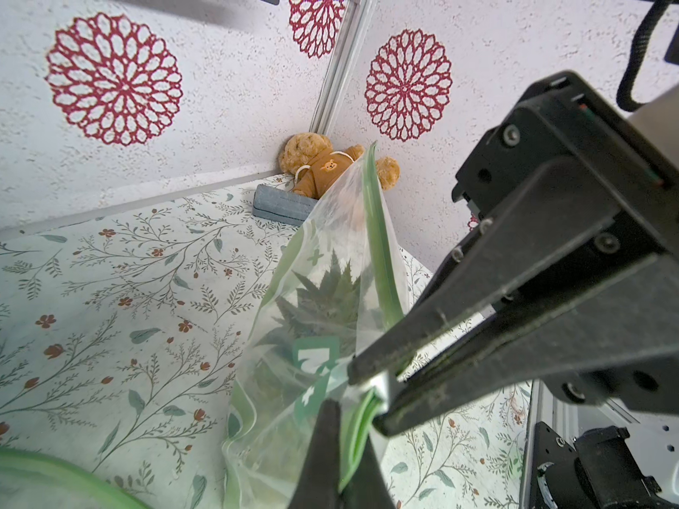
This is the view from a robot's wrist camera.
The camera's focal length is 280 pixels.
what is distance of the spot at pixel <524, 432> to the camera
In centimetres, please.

46.6 centimetres.

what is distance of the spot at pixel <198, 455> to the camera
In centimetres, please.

30.1 centimetres.

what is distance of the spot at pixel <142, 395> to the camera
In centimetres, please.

31.9 centimetres.

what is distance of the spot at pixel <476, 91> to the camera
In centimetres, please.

56.3 centimetres.

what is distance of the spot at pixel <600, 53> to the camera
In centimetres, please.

43.8 centimetres.

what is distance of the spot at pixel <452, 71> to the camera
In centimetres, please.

57.7 centimetres.

